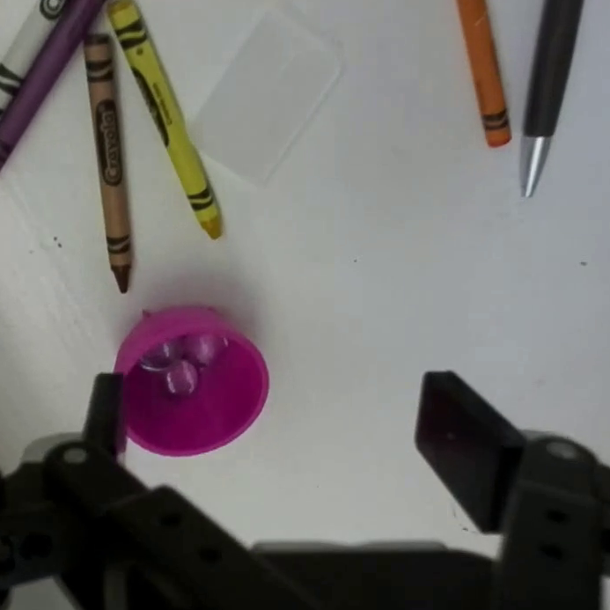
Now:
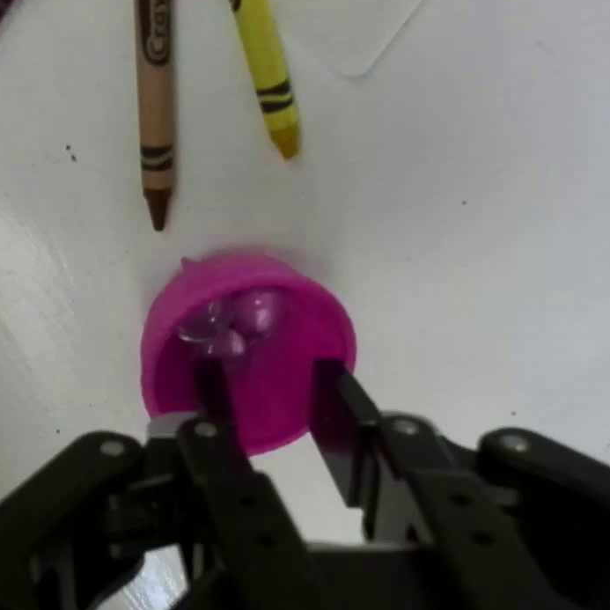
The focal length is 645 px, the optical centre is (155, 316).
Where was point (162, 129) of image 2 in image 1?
[120, 226]
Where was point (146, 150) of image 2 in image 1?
[110, 240]
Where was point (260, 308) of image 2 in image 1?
[204, 344]
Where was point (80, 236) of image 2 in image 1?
[67, 298]
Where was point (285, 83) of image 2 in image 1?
[207, 190]
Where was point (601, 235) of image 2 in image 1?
[467, 279]
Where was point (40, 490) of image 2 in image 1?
on the gripper
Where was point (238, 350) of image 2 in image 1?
[189, 375]
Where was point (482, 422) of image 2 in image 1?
[393, 423]
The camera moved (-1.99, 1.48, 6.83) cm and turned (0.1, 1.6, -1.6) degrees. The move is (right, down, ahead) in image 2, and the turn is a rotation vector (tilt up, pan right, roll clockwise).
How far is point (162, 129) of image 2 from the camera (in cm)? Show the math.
Match in image 1: (120, 226)
Lens distortion: small
With the camera's turn undone = (120, 226) rotated by (-0.1, -1.6, 1.6) degrees = (104, 226)
Parallax in y = 226 − 129 = 97 px
Pixels from centre = 226 − 316 = -90 px
Depth = (focal length × move down − pixels from centre × move ahead) / parallax = (645 × 1.48 − (-90) × 6.83) / 97 = (954.6 − (-614.7)) / 97 = 1569.3 / 97 = 16.2 cm
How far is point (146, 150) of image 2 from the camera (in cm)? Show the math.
Match in image 1: (110, 240)
Lens distortion: small
With the camera's turn undone = (110, 240) rotated by (-0.1, -1.6, 1.6) degrees = (94, 239)
Parallax in y = 239 − 150 = 89 px
Pixels from centre = 239 − 316 = -77 px
Depth = (focal length × move down − pixels from centre × move ahead) / parallax = (645 × 1.48 − (-77) × 6.83) / 89 = (954.6 − (-525.91)) / 89 = 1480.51 / 89 = 16.6 cm
